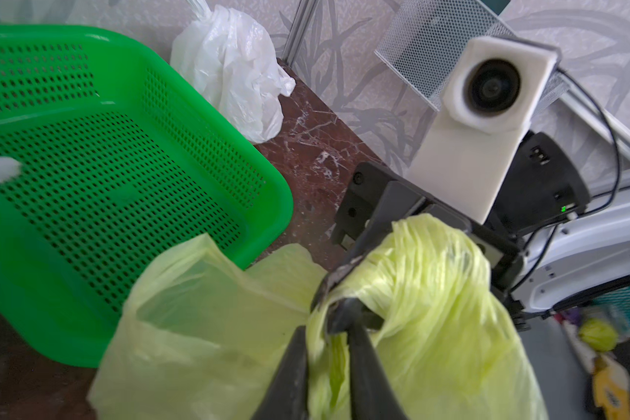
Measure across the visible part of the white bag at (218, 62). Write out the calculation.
Actual size ~ 14.0 cm
Edges: (194, 88), (257, 22)
Size in pixels = sqrt((257 - 194)**2 + (88 - 22)**2) = 91 px
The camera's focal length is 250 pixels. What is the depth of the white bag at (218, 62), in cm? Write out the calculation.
Distance = focal length * actual size / size in pixels = 250 * 14.0 / 91 = 38.5 cm
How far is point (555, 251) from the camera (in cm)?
24.5
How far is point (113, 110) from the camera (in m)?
0.394
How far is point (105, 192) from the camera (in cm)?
32.2
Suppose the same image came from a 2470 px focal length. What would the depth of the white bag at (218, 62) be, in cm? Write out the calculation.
Distance = focal length * actual size / size in pixels = 2470 * 14.0 / 91 = 380.0 cm
